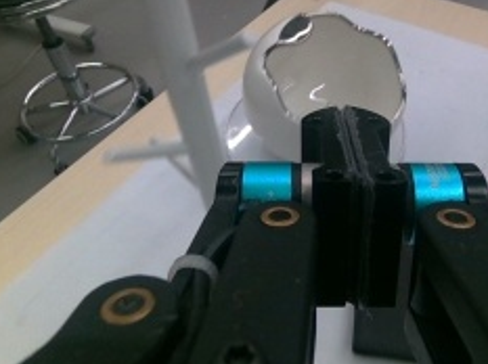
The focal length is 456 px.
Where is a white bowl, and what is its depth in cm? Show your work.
Location: (334, 84)
Endpoints: (240, 110), (392, 50)
Size in pixels = √((392 - 240)² + (110 - 50)²) = 163 px
Actual size ≈ 14.1 cm
Distance = focal length · actual size / size in pixels = 456 · 14.1 / 163 = 39.4 cm
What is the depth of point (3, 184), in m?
1.210
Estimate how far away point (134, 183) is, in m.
0.400
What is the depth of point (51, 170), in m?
1.238
